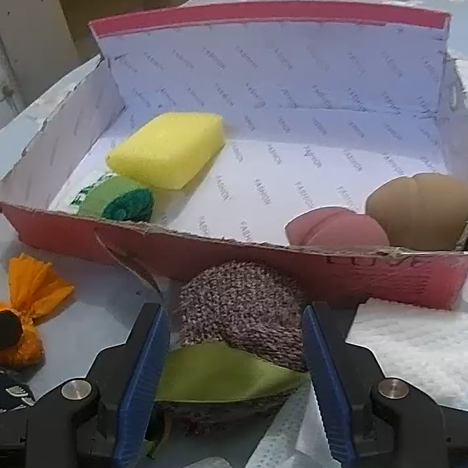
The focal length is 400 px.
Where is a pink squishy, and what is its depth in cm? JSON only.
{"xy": [336, 229], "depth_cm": 17.7}
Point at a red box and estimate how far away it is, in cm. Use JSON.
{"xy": [401, 281], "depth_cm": 16.0}
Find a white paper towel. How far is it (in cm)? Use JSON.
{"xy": [440, 353], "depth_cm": 14.0}
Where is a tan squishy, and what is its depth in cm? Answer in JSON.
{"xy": [421, 209], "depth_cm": 17.7}
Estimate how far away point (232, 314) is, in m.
0.152
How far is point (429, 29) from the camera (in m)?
0.217
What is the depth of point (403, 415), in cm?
6.7
